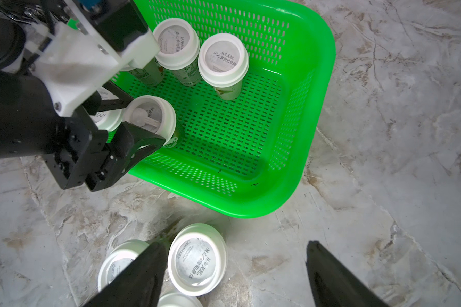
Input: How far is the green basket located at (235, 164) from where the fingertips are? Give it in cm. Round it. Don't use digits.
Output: twenty centimetres
